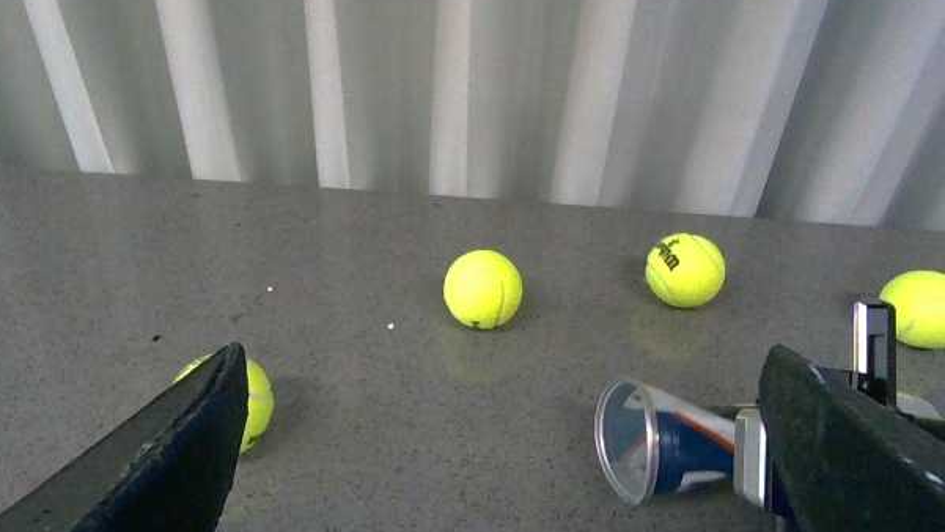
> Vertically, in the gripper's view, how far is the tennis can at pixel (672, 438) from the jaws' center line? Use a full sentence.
In tool coordinates, the vertical delta from the gripper's pointing axis to the tennis can at pixel (672, 438) is 204 millimeters down.
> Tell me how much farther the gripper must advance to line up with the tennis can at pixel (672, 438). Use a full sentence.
Projected onto the approach axis, the distance from the fingertips to the tennis can at pixel (672, 438) comes to 171 millimeters.
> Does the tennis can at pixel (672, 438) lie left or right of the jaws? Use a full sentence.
Aligning the TCP with the tennis can at pixel (672, 438) requires a shift to the right.
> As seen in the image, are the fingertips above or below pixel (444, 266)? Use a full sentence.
The fingertips appear below pixel (444, 266) in the image.
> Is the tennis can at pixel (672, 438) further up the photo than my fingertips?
No.
